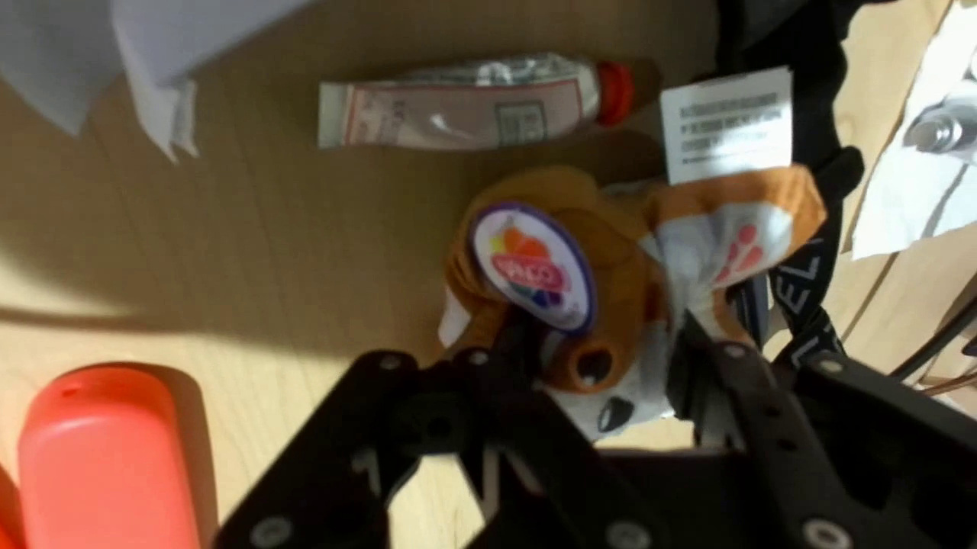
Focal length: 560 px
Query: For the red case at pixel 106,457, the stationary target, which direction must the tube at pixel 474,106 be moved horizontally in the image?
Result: Left.
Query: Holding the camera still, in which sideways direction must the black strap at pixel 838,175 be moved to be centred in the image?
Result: Left.
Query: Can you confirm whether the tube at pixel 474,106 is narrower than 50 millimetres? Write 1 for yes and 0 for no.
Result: 1
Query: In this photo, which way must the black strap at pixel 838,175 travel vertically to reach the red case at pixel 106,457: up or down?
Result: Down.
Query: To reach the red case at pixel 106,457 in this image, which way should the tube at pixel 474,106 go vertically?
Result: Down.
